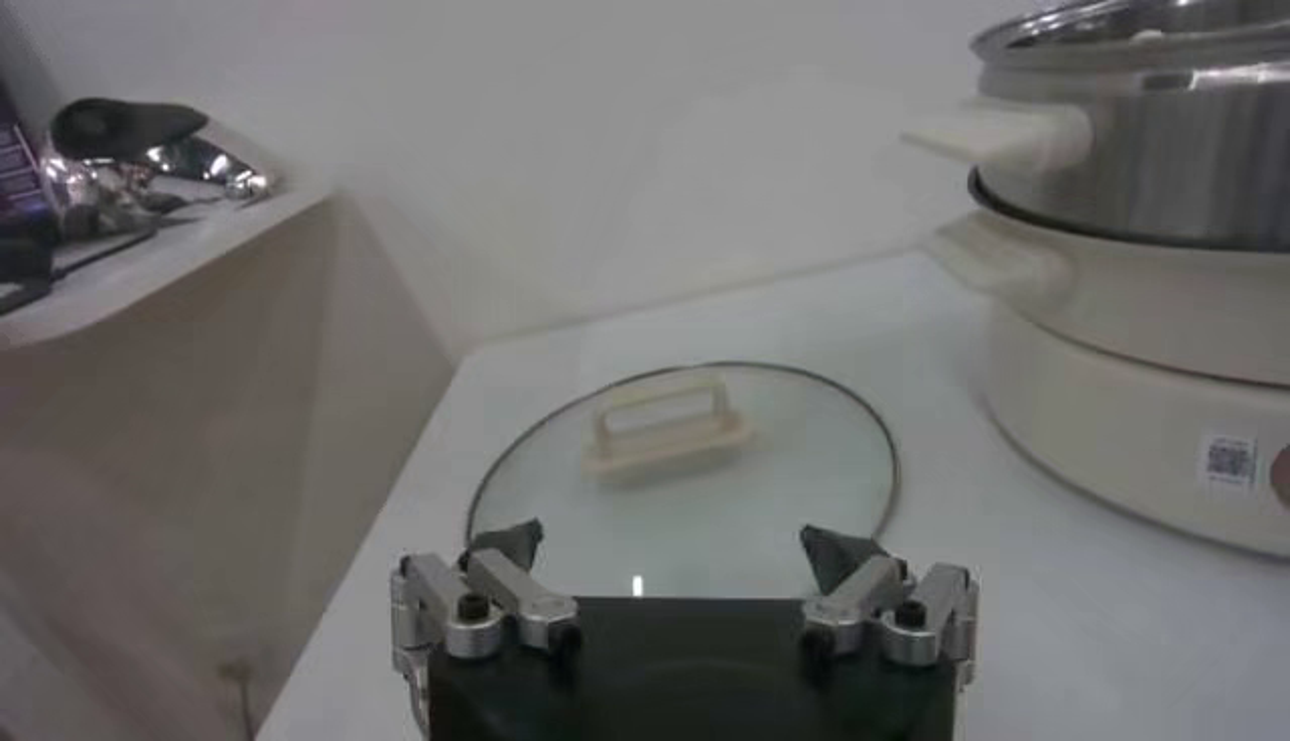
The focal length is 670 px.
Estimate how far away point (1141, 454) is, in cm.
29.9
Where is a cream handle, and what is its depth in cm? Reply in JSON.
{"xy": [1018, 137], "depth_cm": 26.6}
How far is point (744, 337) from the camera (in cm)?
59.9
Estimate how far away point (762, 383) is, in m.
0.520
